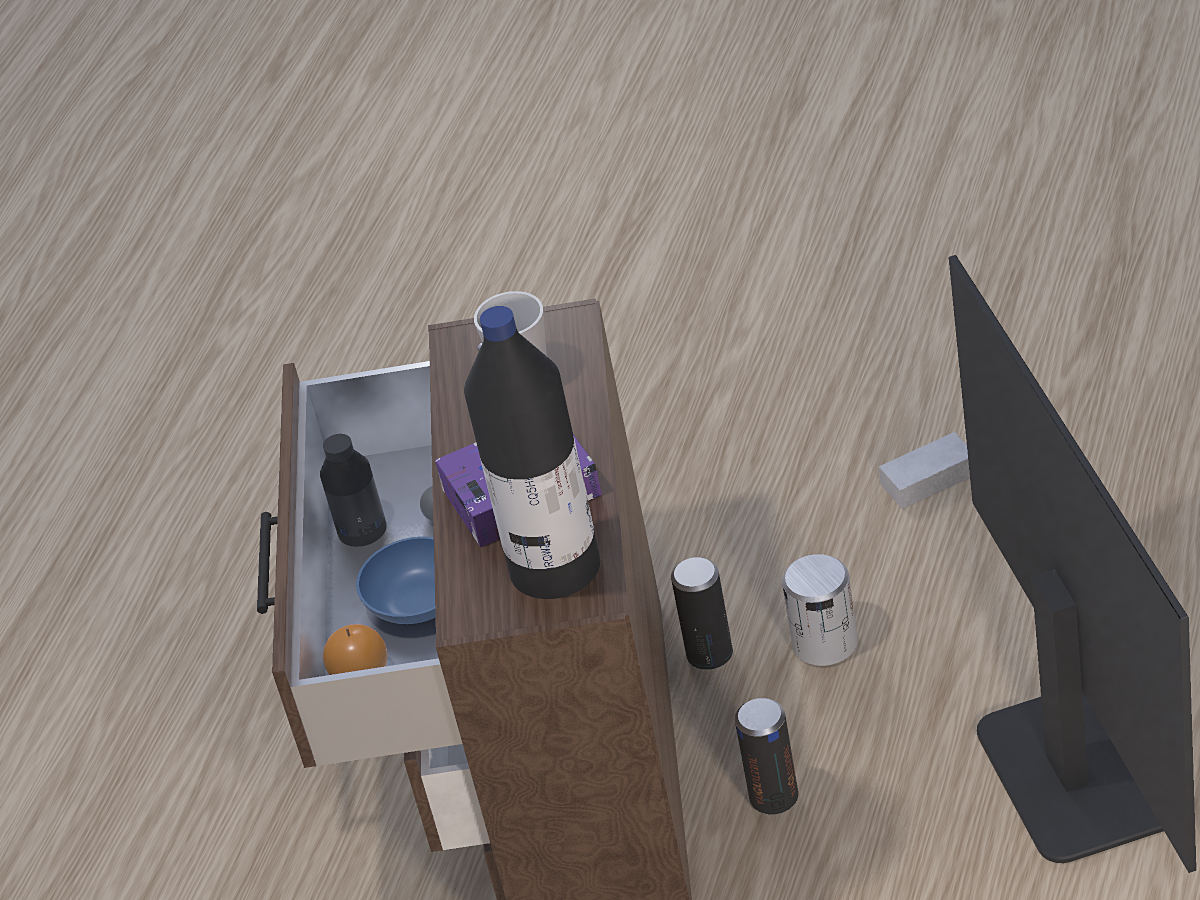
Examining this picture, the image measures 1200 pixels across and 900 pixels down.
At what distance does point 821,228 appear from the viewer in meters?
3.83

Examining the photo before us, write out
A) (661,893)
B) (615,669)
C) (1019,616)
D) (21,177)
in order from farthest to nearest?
(21,177), (1019,616), (661,893), (615,669)

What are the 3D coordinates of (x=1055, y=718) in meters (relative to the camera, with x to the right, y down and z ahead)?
(0.469, 0.276, 2.988)

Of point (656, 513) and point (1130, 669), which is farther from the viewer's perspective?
point (656, 513)

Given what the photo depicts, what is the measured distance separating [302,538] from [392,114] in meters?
1.39

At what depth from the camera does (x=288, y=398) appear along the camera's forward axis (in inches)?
119.31

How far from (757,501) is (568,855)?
0.68 meters

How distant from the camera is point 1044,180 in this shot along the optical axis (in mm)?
3826

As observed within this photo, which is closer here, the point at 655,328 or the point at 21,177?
the point at 655,328

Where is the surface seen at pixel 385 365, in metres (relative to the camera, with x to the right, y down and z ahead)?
(-0.278, -0.109, 3.756)

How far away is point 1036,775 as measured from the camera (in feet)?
10.05

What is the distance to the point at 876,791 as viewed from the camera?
309.6 cm

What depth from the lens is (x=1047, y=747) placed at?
3.06m

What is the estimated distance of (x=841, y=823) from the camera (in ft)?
10.08

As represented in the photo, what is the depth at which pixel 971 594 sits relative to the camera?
3.29m

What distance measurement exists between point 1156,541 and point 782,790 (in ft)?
1.84

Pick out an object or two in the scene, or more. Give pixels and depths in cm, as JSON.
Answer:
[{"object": "bottle", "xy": [530, 462], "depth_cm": 261.8}, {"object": "bowl", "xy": [400, 581], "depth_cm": 299.2}]

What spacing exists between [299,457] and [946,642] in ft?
2.52
